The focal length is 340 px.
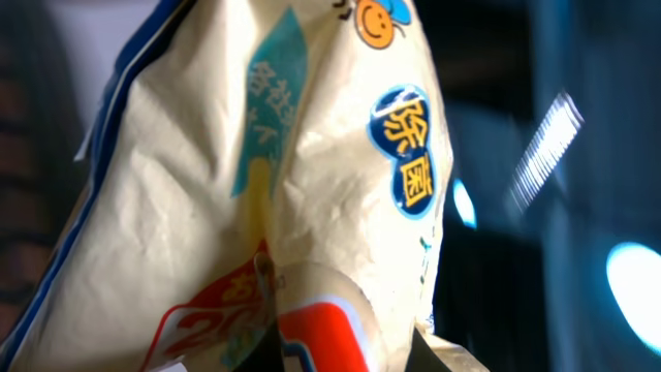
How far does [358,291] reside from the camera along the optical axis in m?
0.063

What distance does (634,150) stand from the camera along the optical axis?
0.644 m

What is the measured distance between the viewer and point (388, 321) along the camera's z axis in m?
0.066

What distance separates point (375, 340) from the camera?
0.063 metres
